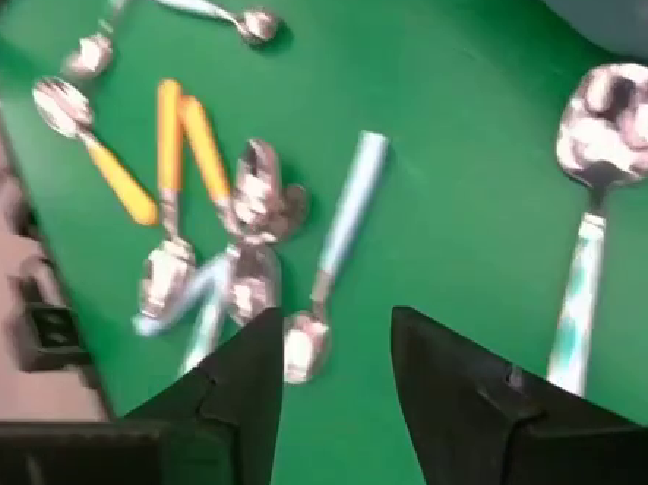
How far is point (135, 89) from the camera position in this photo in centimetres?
39.7

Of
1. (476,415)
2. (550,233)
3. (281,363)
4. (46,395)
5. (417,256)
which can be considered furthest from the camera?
(46,395)

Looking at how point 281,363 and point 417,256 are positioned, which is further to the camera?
point 417,256

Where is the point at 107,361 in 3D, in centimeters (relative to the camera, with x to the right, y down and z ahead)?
(-16.7, 9.2, 35.3)

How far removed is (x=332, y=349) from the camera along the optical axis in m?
0.282

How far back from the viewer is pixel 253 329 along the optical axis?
9.1cm

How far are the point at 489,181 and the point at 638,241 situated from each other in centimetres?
7.4

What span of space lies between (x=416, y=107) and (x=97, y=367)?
0.984 feet

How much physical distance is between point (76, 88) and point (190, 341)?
27.8cm

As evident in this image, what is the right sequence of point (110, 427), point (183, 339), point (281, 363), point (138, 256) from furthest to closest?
point (138, 256) > point (183, 339) > point (281, 363) > point (110, 427)

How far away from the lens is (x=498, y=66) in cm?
27.3

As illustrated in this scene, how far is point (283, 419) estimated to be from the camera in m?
0.287

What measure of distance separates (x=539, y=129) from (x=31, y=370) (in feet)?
1.215

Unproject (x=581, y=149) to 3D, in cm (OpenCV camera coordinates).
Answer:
(12.2, -4.4, 23.4)

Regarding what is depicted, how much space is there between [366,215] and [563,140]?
0.359 ft

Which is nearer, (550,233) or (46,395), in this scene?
(550,233)

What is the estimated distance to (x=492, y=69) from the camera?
0.275m

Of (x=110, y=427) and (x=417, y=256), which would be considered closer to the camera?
(x=110, y=427)

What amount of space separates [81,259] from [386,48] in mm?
291

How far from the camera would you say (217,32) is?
37.0cm

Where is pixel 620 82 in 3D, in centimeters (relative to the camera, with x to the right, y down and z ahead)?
(13.6, -7.4, 22.7)

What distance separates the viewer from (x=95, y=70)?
415 mm

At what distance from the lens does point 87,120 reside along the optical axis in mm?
408
